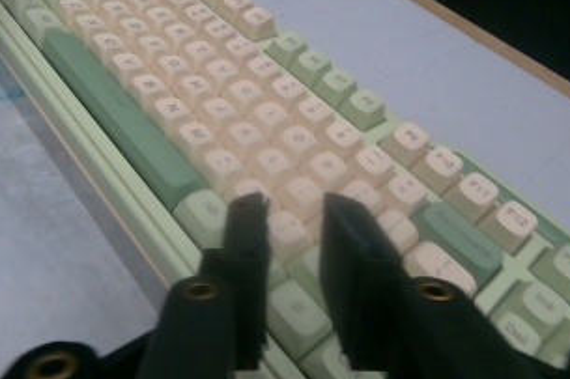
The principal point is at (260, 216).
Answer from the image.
so where's the space bar relative to the camera? x, y, z please, in cm, axes x right, y down, z forward.
Answer: -3.3, -1.4, 15.3
